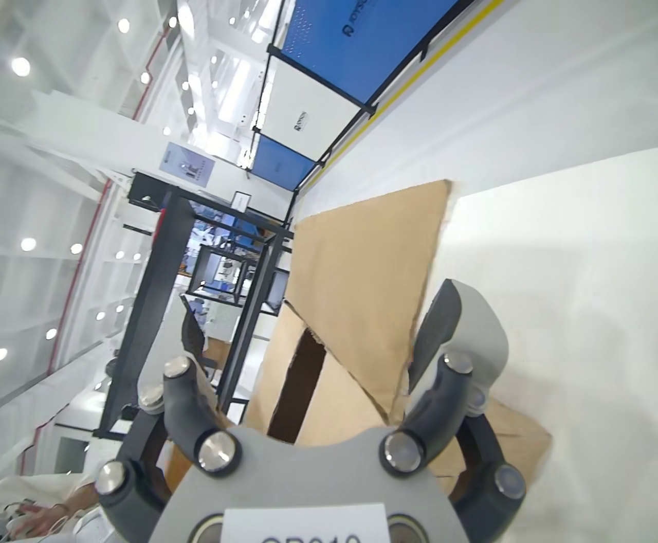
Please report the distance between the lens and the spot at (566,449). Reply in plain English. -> Estimated at 0.16 meters.
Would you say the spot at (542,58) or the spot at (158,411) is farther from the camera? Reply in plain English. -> The spot at (542,58), it's more distant.
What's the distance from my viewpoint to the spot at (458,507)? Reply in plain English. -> Its depth is about 0.06 meters.
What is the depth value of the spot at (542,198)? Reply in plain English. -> 0.24 meters, roughly.
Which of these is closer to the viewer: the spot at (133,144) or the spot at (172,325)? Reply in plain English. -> Going with the spot at (172,325).
